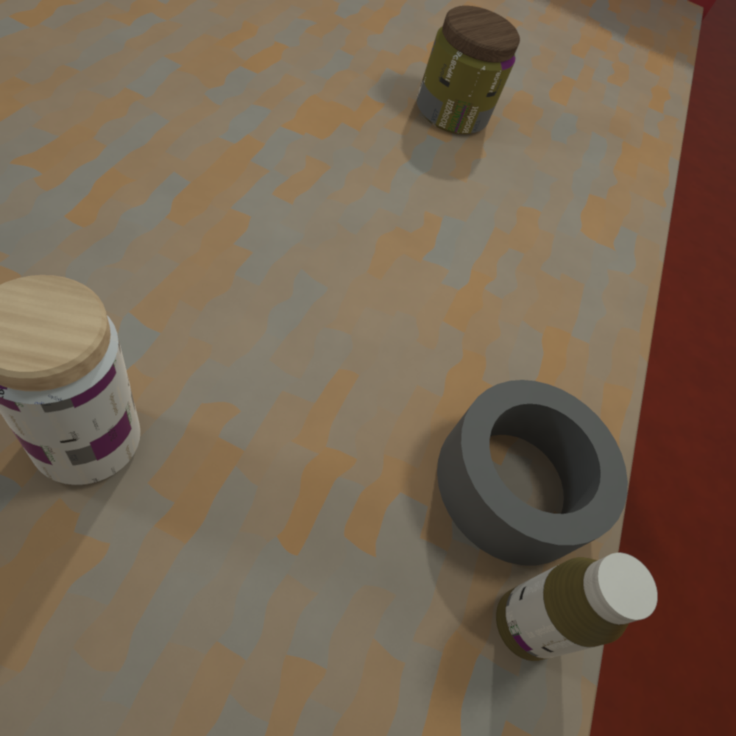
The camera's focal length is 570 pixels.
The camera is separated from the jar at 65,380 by 252 mm.
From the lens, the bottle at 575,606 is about 280 mm away.
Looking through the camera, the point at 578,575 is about 285 mm away.
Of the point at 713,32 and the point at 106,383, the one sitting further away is the point at 713,32.
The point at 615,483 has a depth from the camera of 366 mm.
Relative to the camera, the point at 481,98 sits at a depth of 584 mm.
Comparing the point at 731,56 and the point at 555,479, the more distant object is the point at 731,56.
